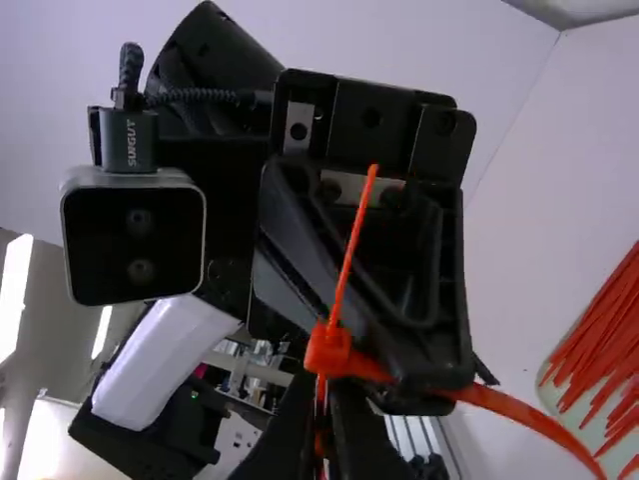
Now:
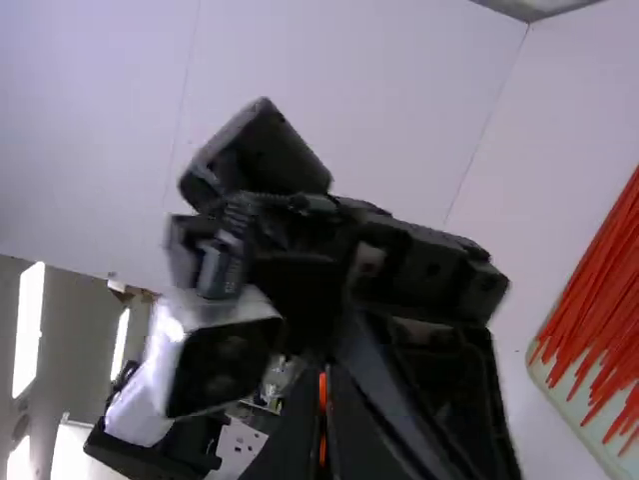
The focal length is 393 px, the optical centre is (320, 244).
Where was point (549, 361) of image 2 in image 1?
[562, 385]
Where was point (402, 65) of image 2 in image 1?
[426, 62]
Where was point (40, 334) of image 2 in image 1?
[23, 307]
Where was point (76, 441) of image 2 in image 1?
[52, 417]
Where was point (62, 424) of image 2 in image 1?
[39, 399]
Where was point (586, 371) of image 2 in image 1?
[604, 400]
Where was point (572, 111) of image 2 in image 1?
[604, 125]
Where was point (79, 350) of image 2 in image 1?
[62, 326]
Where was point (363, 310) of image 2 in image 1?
moved
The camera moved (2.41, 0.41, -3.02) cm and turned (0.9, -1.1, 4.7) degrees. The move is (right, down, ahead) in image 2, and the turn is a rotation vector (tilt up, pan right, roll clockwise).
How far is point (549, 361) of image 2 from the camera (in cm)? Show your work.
Same point in image 1: (562, 385)
Lens distortion: small
Without the rotation = (562, 385) rotated by (-0.9, 1.1, -4.7) degrees = (585, 373)
Parallax in x = 585 - 549 = 36 px
Pixels from centre = 585 - 320 = 265 px
Depth = (focal length × move right - pixels from centre × move ahead) / parallax = (393 × 2.41 - 265 × (-3.02)) / 36 = (947.13 - (-800.3)) / 36 = 1747.43 / 36 = 48.5 cm
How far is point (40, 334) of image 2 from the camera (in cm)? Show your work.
Same point in image 1: (23, 307)
Lens distortion: small
Without the rotation = (23, 307) rotated by (-0.9, 1.1, -4.7) degrees = (40, 336)
Parallax in y = 336 - 334 = 2 px, too small to triangulate
Estimated depth ≈ 297.5 cm
